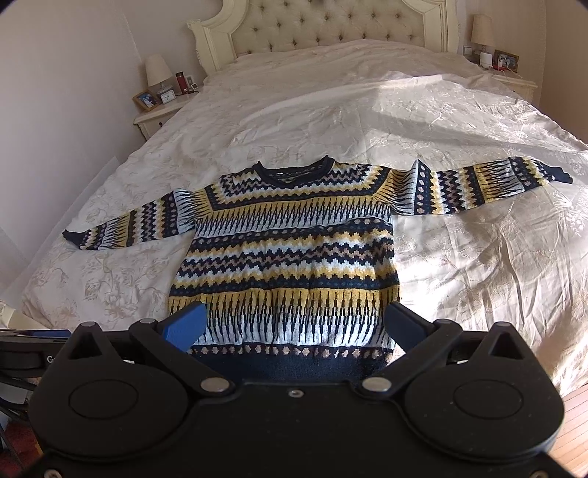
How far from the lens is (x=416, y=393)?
2.00 inches

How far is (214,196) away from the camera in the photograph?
1.922 feet

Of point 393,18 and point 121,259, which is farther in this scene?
point 393,18

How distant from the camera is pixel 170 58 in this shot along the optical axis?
1.550 meters

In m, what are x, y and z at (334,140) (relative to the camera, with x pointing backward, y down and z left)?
(-0.691, -0.274, -0.097)

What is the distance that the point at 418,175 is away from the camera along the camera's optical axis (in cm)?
47.5

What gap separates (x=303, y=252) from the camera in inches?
16.84

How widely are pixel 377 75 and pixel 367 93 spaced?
310 millimetres

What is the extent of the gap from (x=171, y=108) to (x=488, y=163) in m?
1.821

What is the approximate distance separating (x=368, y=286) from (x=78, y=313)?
54.9 centimetres

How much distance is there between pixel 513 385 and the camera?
0.044 m

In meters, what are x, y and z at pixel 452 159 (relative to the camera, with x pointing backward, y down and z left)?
(-0.514, -0.185, -0.340)

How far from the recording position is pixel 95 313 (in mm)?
413

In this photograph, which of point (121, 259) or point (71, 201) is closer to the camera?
point (121, 259)

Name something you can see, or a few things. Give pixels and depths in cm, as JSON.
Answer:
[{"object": "nightstand", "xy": [154, 117], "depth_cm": 158.6}]

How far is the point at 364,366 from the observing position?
309 mm

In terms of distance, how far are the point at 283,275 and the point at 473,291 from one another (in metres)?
0.276

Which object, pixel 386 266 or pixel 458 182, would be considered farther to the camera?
pixel 458 182
